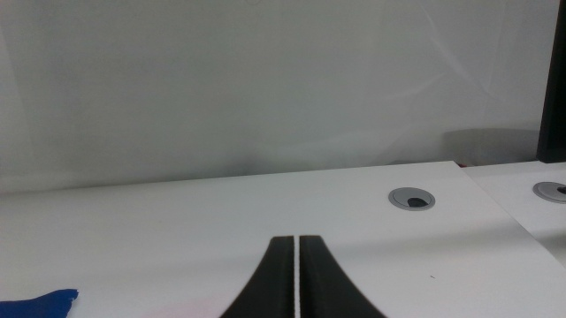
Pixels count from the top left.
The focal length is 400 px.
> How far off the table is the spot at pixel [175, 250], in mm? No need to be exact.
0
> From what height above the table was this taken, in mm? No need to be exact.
265
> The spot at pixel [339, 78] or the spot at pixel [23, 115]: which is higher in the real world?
spot at pixel [339, 78]
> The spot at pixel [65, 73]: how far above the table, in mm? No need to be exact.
163
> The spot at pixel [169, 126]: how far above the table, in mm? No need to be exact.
81
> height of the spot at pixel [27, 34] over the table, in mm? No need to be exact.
214
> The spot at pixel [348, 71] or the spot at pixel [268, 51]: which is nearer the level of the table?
spot at pixel [348, 71]
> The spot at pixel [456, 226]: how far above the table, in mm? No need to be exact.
0
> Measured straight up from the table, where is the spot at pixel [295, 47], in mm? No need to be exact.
180
